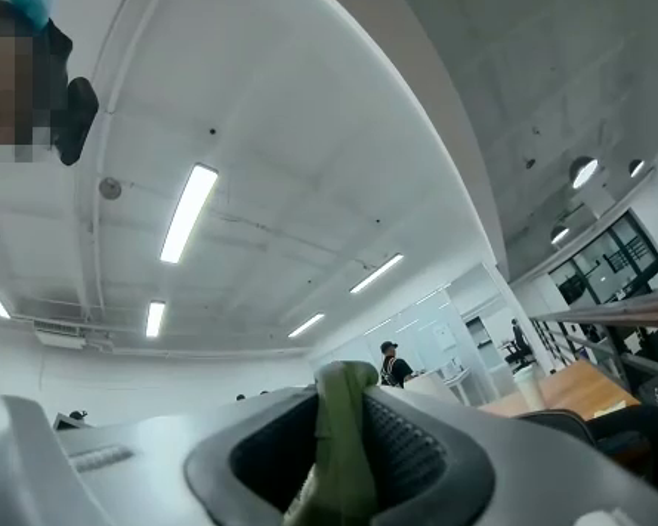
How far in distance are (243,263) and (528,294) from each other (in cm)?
701.2

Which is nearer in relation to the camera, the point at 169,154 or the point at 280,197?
the point at 169,154

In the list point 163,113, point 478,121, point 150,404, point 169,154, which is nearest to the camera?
point 163,113

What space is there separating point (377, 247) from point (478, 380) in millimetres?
3255

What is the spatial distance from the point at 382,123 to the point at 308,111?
36.77 inches

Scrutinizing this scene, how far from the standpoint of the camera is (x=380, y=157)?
2.916 m

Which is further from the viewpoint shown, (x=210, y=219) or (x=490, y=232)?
(x=210, y=219)

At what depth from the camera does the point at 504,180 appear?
11.605 feet

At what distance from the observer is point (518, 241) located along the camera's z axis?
16.414 ft

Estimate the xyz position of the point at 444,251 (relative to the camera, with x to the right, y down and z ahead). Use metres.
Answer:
(2.347, -0.246, 4.222)

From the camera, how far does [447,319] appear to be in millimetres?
3877

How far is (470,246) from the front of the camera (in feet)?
12.652

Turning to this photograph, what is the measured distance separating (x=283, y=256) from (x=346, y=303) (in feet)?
7.921

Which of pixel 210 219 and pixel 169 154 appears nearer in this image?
pixel 169 154

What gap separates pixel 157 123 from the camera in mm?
1715

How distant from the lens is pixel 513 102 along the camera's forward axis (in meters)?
2.282

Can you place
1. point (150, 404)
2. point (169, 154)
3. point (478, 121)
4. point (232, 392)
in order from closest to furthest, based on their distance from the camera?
point (169, 154)
point (478, 121)
point (150, 404)
point (232, 392)

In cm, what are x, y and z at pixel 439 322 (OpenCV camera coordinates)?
(216.4, 116.1, 396.2)

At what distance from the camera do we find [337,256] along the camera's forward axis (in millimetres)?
4594

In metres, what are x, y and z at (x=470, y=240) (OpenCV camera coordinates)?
(2.751, -0.476, 3.871)

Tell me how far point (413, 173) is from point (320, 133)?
1690mm

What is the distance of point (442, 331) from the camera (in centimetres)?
387.2

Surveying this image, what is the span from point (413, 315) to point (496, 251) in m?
2.107
